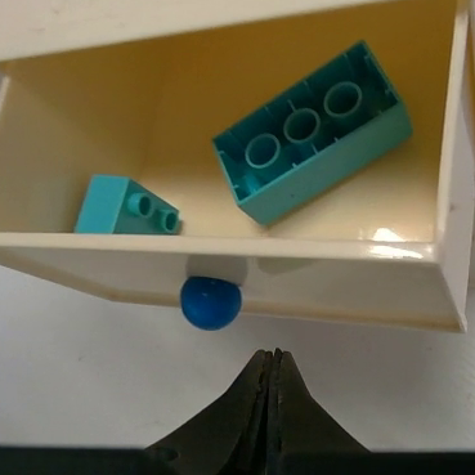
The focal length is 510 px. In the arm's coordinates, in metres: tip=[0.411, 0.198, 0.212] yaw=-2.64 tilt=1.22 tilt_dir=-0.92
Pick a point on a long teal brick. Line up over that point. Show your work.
Long teal brick: pixel (312, 133)
Where the gripper would land: (398, 419)
Offset right in the picture ≈ 0.011 m, after correcting for the viewing angle (in raw pixels, the point is left of the landing spot)
Offset up in the picture ≈ 0.082 m
Picture right, in the arm's axes = (cos(yaw), sin(yaw)) = (cos(-2.64), sin(-2.64)) = (-0.877, -0.481)
Picture up, in the arm's axes = (-sin(yaw), cos(yaw)) = (0.481, -0.877)
Move = offset right × picture right + offset up × picture up = 0.011 × (-0.877, -0.481) + 0.082 × (0.481, -0.877) = (0.030, -0.077) m
New position = tip + move = (0.411, 0.198) + (0.030, -0.077) = (0.441, 0.121) m
Distance to move = √(0.030² + (-0.077)²) = 0.083 m
Lined up already (within 0.02 m)? 0.083 ≥ 0.02, so no
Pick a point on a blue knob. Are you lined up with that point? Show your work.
Blue knob: pixel (207, 303)
Where the gripper would land: (398, 419)
Offset right in the picture ≈ -0.018 m
Offset up in the picture ≈ 0.018 m
Picture right, in the arm's axes = (cos(yaw), sin(yaw)) = (cos(-2.64), sin(-2.64)) = (-0.877, -0.481)
Picture up, in the arm's axes = (-sin(yaw), cos(yaw)) = (0.481, -0.877)
Move = offset right × picture right + offset up × picture up = -0.018 × (-0.877, -0.481) + 0.018 × (0.481, -0.877) = (0.024, -0.007) m
New position = tip + move = (0.411, 0.198) + (0.024, -0.007) = (0.435, 0.191) m
Distance to move = √(0.024² + (-0.007)²) = 0.025 m
Lined up (within 0.02 m)? 0.025 ≥ 0.02, so no
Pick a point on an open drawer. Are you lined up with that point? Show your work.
Open drawer: pixel (308, 277)
Where the gripper would land: (398, 419)
Offset right in the picture ≈ 0.019 m, after correcting for the viewing angle (in raw pixels, the point is left of the landing spot)
Offset up in the picture ≈ 0.017 m
Picture right, in the arm's axes = (cos(yaw), sin(yaw)) = (cos(-2.64), sin(-2.64)) = (-0.877, -0.481)
Picture up, in the arm's axes = (-sin(yaw), cos(yaw)) = (0.481, -0.877)
Move = offset right × picture right + offset up × picture up = 0.019 × (-0.877, -0.481) + 0.017 × (0.481, -0.877) = (-0.008, -0.024) m
New position = tip + move = (0.411, 0.198) + (-0.008, -0.024) = (0.403, 0.174) m
Distance to move = √((-0.008)² + (-0.024)²) = 0.025 m
Lined up (within 0.02 m)? 0.025 ≥ 0.02, so no
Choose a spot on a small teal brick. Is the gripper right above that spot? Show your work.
Small teal brick: pixel (128, 206)
Where the gripper would land: (398, 419)
Offset right in the picture ≈ -0.059 m
Offset up in the picture ≈ 0.062 m
Picture right, in the arm's axes = (cos(yaw), sin(yaw)) = (cos(-2.64), sin(-2.64)) = (-0.877, -0.481)
Picture up, in the arm's axes = (-sin(yaw), cos(yaw)) = (0.481, -0.877)
Move = offset right × picture right + offset up × picture up = -0.059 × (-0.877, -0.481) + 0.062 × (0.481, -0.877) = (0.082, -0.026) m
New position = tip + move = (0.411, 0.198) + (0.082, -0.026) = (0.493, 0.172) m
Distance to move = √(0.082² + (-0.026)²) = 0.086 m
Lined up (within 0.02 m)? 0.086 ≥ 0.02, so no
